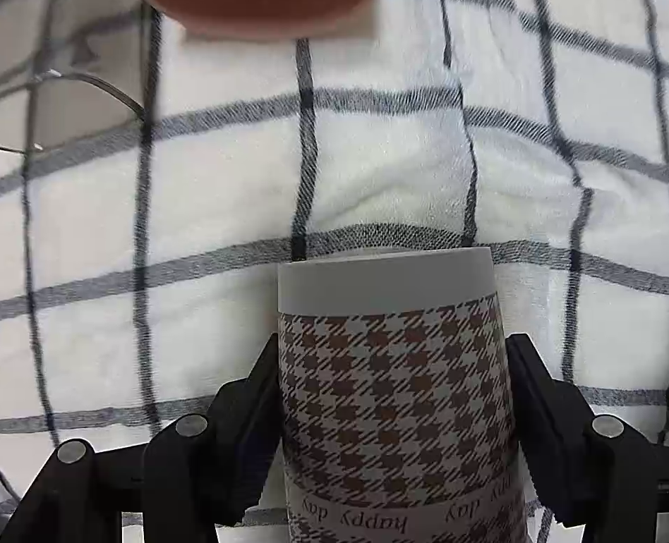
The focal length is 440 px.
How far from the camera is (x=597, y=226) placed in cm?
14.2

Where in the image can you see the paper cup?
(399, 432)

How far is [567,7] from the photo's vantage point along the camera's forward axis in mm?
135

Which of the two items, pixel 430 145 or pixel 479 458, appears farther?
pixel 430 145

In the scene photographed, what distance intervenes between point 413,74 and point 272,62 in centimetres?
5.1

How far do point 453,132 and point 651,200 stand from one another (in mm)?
90

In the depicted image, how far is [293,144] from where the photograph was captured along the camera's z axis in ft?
0.47

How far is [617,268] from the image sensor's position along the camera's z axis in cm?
14.3

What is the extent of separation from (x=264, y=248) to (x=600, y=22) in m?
0.17

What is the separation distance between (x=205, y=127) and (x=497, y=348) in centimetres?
11.9

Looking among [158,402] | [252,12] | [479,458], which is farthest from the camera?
[158,402]

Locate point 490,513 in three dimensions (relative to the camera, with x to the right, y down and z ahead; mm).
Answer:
(30, 52, 77)

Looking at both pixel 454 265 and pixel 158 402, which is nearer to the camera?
pixel 454 265

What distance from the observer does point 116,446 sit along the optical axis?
15.5 centimetres

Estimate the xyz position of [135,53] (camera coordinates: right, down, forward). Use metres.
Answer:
(-0.081, -0.081, 0.141)

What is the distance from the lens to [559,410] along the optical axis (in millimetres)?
77

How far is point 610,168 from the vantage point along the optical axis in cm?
14.0

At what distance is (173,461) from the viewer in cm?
7.2
